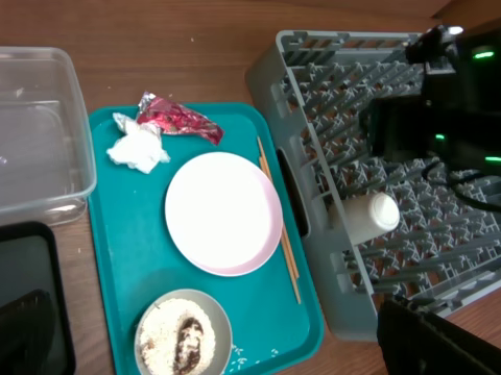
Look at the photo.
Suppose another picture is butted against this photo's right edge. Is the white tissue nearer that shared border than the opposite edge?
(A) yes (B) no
(B) no
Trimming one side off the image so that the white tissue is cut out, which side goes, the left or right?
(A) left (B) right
(A) left
